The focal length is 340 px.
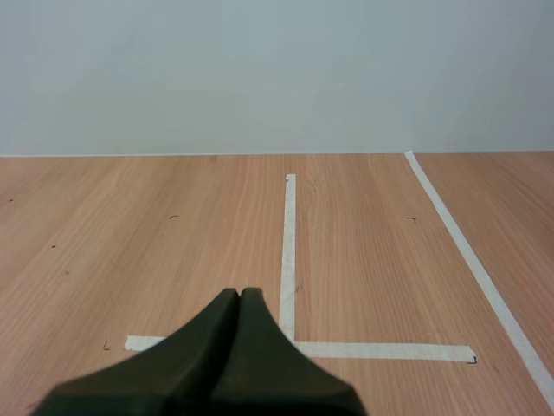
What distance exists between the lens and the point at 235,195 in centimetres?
39.8

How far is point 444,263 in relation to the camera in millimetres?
300

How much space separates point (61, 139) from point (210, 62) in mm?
254

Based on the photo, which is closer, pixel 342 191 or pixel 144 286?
pixel 144 286

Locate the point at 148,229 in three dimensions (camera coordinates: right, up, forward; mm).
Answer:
(-139, -19, 352)

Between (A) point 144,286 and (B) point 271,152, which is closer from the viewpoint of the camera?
(A) point 144,286

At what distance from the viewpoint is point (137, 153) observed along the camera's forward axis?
0.490 meters

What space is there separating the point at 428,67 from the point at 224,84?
9.91 inches

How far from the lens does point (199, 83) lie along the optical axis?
42.4 cm

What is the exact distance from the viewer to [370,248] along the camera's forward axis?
1.046 ft

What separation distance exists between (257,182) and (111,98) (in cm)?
22.6

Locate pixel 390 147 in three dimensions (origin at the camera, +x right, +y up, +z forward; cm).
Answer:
(15.4, 8.9, 46.8)

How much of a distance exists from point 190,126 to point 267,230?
0.209 metres

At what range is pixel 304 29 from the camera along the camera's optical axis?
1.254 ft

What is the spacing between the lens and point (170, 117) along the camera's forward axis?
1.489 ft

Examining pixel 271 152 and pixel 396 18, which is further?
pixel 271 152

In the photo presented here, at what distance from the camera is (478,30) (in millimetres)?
377

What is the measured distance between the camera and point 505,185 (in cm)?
39.7

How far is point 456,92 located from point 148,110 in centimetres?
40.1

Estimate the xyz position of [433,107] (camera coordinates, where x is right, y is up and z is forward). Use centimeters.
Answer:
(19.8, 13.5, 43.2)

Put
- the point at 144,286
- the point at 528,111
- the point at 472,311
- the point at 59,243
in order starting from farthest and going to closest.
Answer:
1. the point at 528,111
2. the point at 59,243
3. the point at 144,286
4. the point at 472,311

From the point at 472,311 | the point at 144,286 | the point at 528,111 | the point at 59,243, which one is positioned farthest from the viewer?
the point at 528,111

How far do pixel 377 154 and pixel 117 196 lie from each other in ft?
1.132
